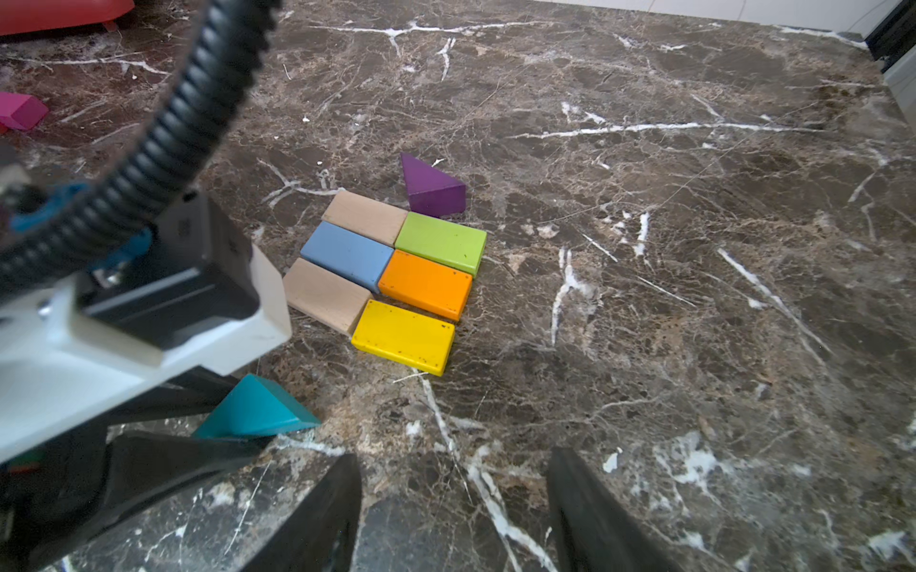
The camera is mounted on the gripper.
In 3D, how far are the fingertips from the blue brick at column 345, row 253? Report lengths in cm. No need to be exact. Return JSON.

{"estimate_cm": 17}

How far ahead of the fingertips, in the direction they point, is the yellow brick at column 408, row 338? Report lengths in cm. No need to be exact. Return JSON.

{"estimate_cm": 10}

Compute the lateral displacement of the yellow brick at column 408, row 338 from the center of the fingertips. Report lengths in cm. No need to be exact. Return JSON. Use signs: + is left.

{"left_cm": 3}

